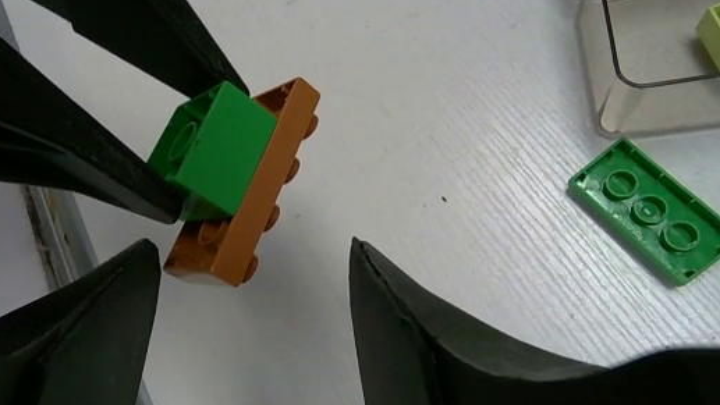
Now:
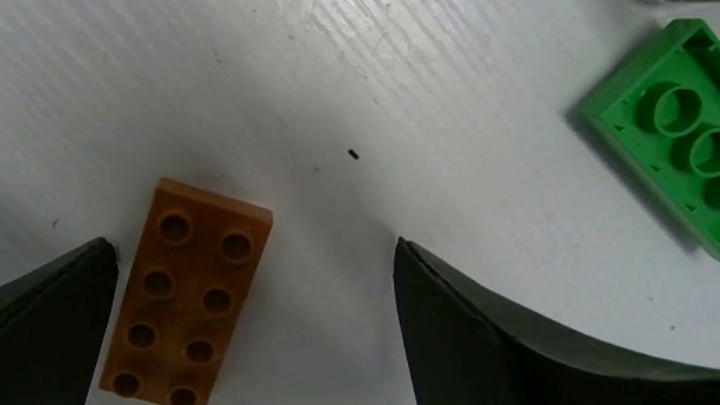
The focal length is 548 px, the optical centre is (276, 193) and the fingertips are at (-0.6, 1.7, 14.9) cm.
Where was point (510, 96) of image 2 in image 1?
[531, 178]
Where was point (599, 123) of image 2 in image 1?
[579, 190]
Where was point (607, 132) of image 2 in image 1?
[586, 195]
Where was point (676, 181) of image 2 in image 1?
[635, 229]
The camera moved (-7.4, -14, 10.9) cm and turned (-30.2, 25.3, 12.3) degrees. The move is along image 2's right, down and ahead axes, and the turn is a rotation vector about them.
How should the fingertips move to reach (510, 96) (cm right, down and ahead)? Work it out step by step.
Same point in image 1: (531, 178)
Lens distortion: small
Corrected for the turn = (531, 178) rotated by (30.2, -25.3, -12.3) degrees = (247, -166)
Shift in x = 247 − 510 = -263 px
Pixels from centre = 247 − 276 = -29 px
Depth = (focal length × move right − pixels from centre × move ahead) / shift = (548 × (-7.4) − (-29) × 10.9) / (-263) = (-4055.2 − (-316.1)) / (-263) = -3739.1 / (-263) = 14.2 cm
Right of the camera = (x − centre x) × depth / focal length = (510 − 276) × 14.2 / 548 = 6.1 cm
Down from the camera = (y − centre y) × depth / focal length = (96 − 193) × 14.2 / 548 = -2.5 cm
From the fingertips = (right, down, depth) − fingertips = (6.1, -2.5, 14.2) − (-0.6, 1.7, 14.9) = (6.7, -4.2, -0.7) cm
If I closed now, would that point be between the fingertips? no
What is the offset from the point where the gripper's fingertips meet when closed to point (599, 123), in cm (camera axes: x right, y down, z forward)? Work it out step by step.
Same point in image 1: (579, 190)
Lens distortion: small
Corrected for the turn = (579, 190) rotated by (30.2, -25.3, -12.3) degrees = (293, -155)
Shift in x = 293 − 599 = -306 px
Pixels from centre = 293 − 276 = 17 px
Depth = (focal length × move right − pixels from centre × move ahead) / shift = (548 × (-7.4) − 17 × 10.9) / (-306) = (-4055.2 − 185.3) / (-306) = -4240.5 / (-306) = 13.9 cm
Right of the camera = (x − centre x) × depth / focal length = (599 − 276) × 13.9 / 548 = 8.2 cm
Down from the camera = (y − centre y) × depth / focal length = (123 − 193) × 13.9 / 548 = -1.8 cm
From the fingertips = (right, down, depth) − fingertips = (8.2, -1.8, 13.9) − (-0.6, 1.7, 14.9) = (8.8, -3.5, -1.0) cm
If I closed now, would that point be between the fingertips? no
